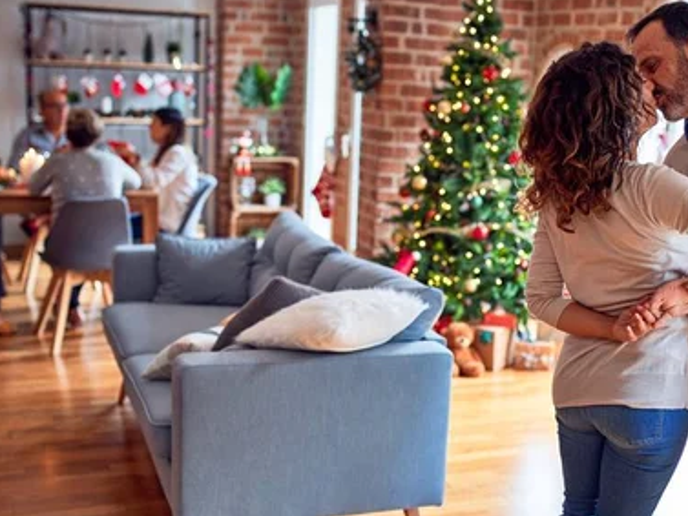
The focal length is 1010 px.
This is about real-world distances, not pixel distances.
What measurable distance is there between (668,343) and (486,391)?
3.15m

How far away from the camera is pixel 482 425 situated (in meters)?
4.62

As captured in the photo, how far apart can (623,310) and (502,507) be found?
1.83 m

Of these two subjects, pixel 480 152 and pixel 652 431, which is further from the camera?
pixel 480 152

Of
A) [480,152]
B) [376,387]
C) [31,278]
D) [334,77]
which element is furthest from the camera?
[334,77]

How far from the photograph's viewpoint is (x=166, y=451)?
321cm

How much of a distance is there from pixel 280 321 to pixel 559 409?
3.64 feet

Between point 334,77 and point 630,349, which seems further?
point 334,77

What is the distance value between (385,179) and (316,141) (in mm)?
2558

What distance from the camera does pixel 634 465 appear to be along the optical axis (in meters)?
2.06

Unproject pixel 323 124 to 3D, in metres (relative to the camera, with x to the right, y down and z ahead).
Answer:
(-0.16, -1.11, 8.52)

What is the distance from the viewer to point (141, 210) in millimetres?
6104

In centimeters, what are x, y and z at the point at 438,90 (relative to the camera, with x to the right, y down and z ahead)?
(50, -89, 538)

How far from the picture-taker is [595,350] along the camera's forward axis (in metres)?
2.09

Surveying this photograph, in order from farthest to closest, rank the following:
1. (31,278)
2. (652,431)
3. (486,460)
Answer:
1. (31,278)
2. (486,460)
3. (652,431)

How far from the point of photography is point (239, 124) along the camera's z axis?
886cm

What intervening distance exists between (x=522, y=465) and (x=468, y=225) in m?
1.69

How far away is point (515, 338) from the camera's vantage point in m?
5.64

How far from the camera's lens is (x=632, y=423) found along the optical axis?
2031 mm

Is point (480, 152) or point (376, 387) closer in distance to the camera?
point (376, 387)

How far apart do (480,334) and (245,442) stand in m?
2.72

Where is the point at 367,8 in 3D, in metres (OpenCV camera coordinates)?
(0.14, -1.49, 6.12)

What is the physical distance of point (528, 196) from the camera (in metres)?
2.12
